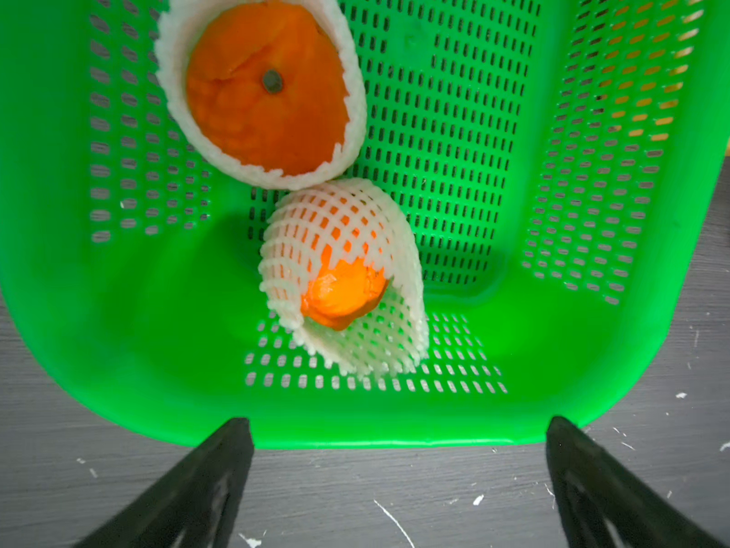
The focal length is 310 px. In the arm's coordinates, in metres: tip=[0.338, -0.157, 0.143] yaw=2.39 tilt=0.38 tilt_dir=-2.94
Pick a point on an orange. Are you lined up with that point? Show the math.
Orange: pixel (278, 124)
Where the gripper would land: (365, 359)
Offset right in the image ≈ -0.035 m
Offset up in the image ≈ 0.097 m
Image right, in the arm's axes = (cos(yaw), sin(yaw)) = (cos(2.39), sin(2.39)) = (-0.731, 0.683)
Image up, in the arm's axes = (-sin(yaw), cos(yaw)) = (-0.683, -0.731)
Move = offset right · image right + offset up · image up = -0.035 · (-0.731, 0.683) + 0.097 · (-0.683, -0.731) = (-0.041, -0.095) m
Goal = tip + move = (0.338, -0.157) + (-0.041, -0.095) = (0.297, -0.252) m
Length of the move = √((-0.041)² + (-0.095)²) = 0.103 m
Lined up (within 0.02 m)? 0.103 ≥ 0.02, so no
